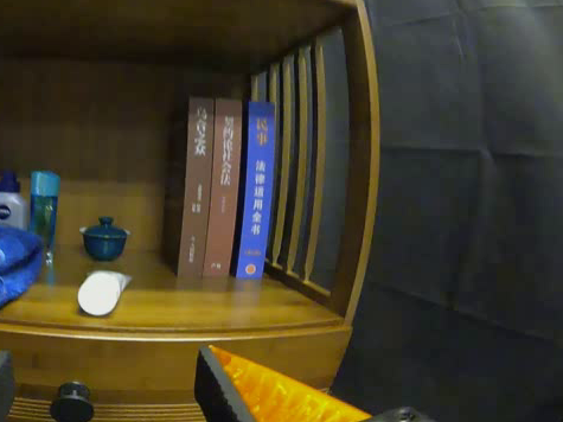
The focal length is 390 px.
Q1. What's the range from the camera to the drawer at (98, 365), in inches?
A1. 11.2 inches

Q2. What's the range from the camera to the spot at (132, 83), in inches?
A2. 23.5 inches

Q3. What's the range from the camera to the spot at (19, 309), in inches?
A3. 10.9 inches

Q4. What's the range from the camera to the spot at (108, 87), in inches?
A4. 22.8 inches

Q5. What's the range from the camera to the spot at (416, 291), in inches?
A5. 35.3 inches

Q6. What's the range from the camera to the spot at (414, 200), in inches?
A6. 36.4 inches

